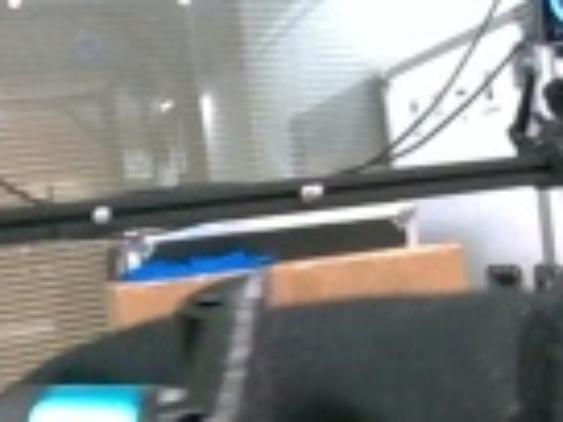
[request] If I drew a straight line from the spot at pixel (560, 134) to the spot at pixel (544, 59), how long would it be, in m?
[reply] 0.1 metres
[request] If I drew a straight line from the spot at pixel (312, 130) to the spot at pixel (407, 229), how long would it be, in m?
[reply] 0.8 metres
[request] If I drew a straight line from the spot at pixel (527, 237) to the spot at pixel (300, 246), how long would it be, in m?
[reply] 0.6 metres
